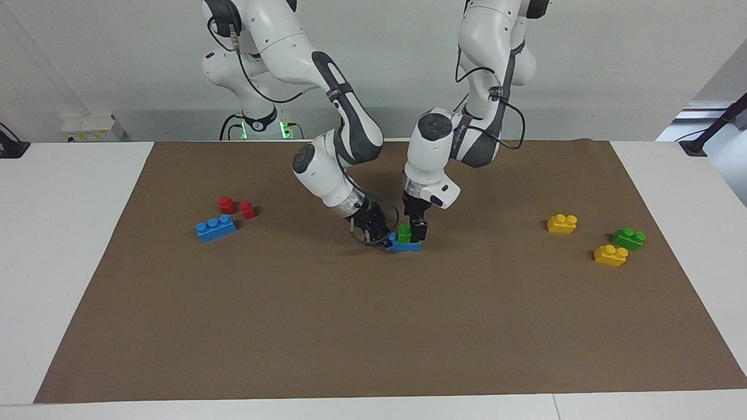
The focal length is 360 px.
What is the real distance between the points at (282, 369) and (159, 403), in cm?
26.1
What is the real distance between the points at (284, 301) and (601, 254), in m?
0.861
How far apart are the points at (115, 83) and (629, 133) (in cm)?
280.5
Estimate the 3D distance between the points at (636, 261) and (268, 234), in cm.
103.1
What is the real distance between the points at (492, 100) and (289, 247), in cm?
63.7
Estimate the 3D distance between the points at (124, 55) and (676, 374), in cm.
225.2
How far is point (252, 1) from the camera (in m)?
0.736
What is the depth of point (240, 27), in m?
0.792
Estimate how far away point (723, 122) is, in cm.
117.5
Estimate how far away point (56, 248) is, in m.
0.973
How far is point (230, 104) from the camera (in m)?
1.844
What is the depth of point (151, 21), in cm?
149.0
